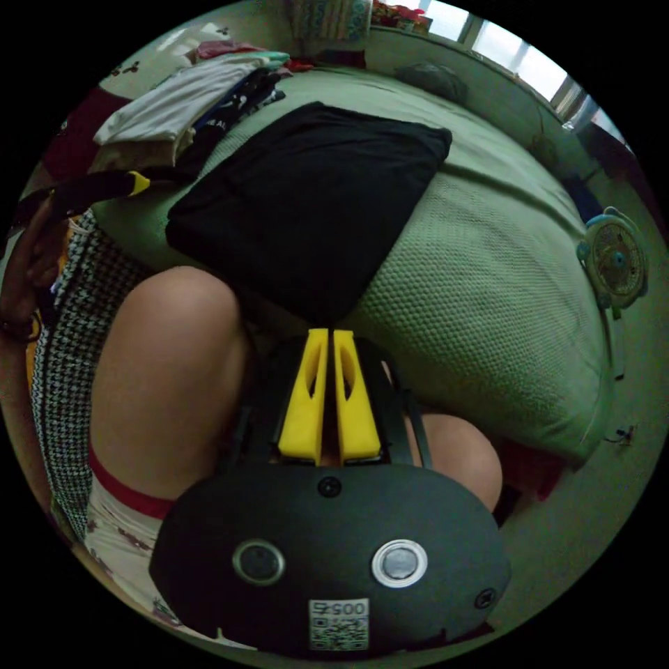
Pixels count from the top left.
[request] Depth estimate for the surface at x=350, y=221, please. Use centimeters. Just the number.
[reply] 20.0
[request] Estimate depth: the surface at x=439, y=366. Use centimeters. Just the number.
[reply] 20.0
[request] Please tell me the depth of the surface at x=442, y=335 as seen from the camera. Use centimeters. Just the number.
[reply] 19.2
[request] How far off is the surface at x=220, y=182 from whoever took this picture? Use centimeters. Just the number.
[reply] 21.4
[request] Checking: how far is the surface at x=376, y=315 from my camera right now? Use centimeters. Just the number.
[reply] 19.6
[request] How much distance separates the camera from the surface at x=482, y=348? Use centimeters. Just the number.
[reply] 18.9
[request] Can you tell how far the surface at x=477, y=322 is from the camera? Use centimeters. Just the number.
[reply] 19.1
